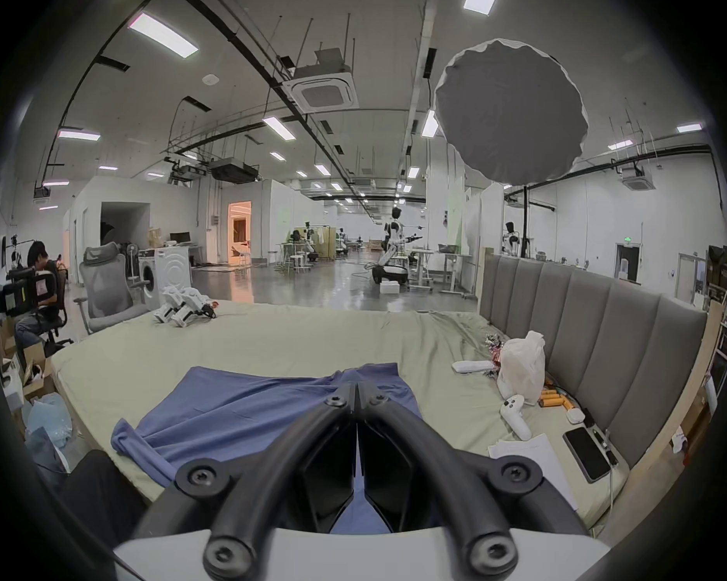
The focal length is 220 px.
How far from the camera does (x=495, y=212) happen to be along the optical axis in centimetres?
245.5

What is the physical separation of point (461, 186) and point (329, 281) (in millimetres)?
3243

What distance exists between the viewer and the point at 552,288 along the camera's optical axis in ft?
1.837

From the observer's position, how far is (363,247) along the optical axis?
7.182 metres

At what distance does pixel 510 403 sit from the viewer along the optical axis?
41.7 cm

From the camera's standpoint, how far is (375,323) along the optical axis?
3.367ft

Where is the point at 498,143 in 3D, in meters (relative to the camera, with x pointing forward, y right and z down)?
(0.853, 0.718, -0.779)

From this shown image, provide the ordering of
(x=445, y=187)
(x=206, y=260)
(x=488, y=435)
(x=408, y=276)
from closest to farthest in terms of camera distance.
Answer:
(x=488, y=435) < (x=408, y=276) < (x=445, y=187) < (x=206, y=260)

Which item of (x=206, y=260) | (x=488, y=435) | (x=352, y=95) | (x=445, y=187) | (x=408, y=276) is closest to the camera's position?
(x=488, y=435)

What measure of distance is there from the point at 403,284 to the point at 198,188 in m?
7.645

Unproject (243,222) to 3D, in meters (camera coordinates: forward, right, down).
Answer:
(6.829, -4.236, -2.404)

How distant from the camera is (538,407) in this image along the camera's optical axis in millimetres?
412

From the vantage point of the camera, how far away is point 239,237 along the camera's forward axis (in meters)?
6.933

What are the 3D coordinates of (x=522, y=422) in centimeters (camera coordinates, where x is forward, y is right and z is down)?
(35.2, 35.8, 29.5)

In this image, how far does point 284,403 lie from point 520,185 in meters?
1.475

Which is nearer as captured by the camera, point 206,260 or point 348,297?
point 348,297

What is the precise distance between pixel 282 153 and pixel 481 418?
8.658 metres

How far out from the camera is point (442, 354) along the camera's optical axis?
0.728m

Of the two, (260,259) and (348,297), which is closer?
(348,297)

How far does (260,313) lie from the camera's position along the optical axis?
110.3 centimetres

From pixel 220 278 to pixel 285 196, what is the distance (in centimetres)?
389.4

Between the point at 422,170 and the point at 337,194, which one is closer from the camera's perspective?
the point at 422,170

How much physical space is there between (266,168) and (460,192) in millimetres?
6620
